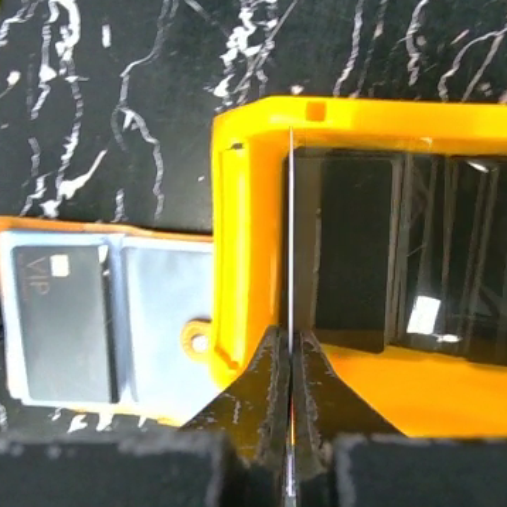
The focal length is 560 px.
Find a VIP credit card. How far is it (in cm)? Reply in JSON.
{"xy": [61, 281], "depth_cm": 28.3}
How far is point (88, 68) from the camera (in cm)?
28.0
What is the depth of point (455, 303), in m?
0.25
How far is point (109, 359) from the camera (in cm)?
28.7
